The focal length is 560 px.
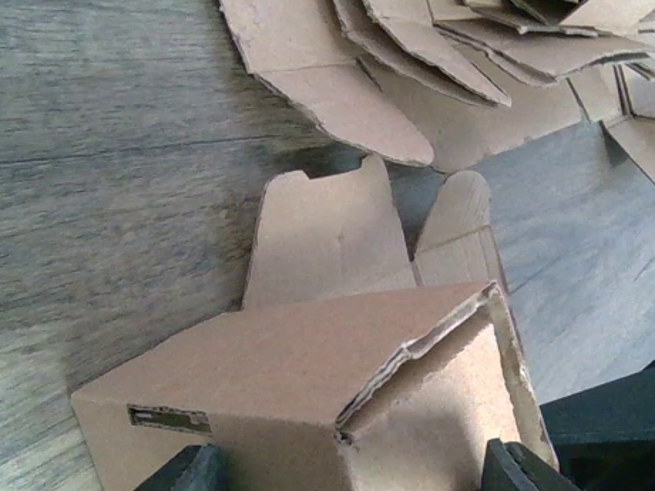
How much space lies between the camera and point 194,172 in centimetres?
16.9

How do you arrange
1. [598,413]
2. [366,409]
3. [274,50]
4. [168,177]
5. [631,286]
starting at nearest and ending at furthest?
[366,409] → [598,413] → [168,177] → [274,50] → [631,286]

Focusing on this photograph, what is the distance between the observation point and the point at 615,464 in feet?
0.473

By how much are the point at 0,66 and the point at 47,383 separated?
0.077m

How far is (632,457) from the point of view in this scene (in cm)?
14.0

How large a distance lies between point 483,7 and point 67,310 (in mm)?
227

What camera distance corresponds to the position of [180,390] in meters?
0.108

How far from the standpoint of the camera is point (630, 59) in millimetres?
302

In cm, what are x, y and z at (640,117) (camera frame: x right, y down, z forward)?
(24.0, -9.8, 42.1)

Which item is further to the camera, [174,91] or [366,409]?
[174,91]

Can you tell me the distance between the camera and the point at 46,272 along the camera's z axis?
0.138 m

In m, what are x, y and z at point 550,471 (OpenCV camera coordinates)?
(0.031, 0.032, 0.075)

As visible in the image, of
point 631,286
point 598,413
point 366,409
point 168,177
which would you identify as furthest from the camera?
point 631,286

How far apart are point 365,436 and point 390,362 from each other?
15 mm

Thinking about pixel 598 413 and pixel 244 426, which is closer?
pixel 244 426

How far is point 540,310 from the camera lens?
30.3 cm

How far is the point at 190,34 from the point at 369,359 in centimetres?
12.8

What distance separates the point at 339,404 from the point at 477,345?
35 mm

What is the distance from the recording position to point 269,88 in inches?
7.08

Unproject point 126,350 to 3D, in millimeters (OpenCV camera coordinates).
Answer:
(-53, 28, 148)

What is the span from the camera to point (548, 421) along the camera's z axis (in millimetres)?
132

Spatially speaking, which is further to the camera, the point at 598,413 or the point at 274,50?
the point at 274,50
